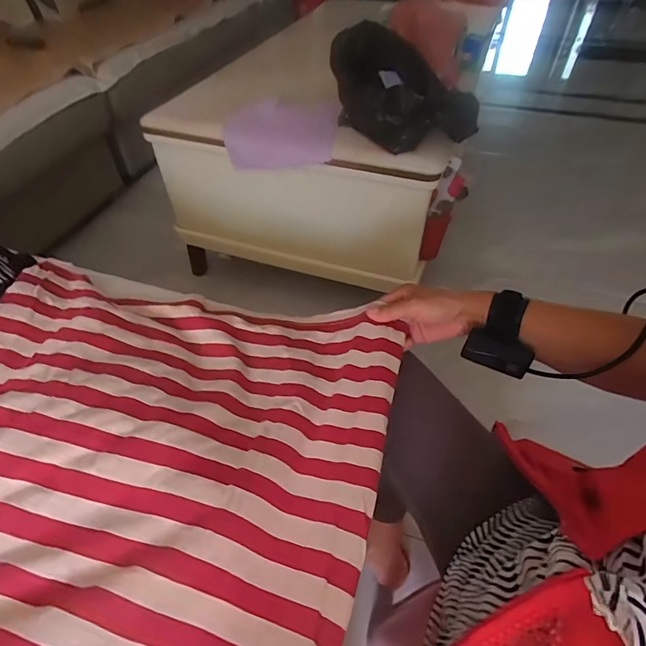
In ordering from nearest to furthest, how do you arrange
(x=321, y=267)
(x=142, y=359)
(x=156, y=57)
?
(x=142, y=359) < (x=321, y=267) < (x=156, y=57)

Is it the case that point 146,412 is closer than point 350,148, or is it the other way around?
point 146,412

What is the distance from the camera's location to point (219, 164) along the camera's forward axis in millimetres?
950

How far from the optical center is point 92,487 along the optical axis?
15.40 inches

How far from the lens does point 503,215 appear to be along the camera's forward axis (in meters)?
1.52

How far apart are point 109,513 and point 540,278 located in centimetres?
127.8

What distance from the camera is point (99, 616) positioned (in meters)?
0.33

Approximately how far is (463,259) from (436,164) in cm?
45.1

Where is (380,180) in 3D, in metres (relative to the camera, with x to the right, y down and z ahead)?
(0.115, -0.284, 0.849)

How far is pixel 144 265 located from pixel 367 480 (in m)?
1.25

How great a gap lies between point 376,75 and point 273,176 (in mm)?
314

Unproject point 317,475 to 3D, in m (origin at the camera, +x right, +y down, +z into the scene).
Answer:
(-0.006, 0.155, 0.436)

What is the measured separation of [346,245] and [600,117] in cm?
175.5

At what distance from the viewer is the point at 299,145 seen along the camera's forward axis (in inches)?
35.43

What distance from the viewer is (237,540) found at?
0.38m

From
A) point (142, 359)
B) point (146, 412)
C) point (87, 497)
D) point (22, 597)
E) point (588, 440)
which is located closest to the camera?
point (22, 597)

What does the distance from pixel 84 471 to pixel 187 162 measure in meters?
0.77

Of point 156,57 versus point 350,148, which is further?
point 156,57

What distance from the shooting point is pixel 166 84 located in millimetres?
1616

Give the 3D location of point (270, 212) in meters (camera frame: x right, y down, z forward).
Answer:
(-0.125, -0.264, 1.020)

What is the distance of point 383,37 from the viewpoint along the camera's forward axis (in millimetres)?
883

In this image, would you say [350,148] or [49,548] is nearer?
[49,548]

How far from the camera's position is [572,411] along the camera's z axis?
0.84 meters
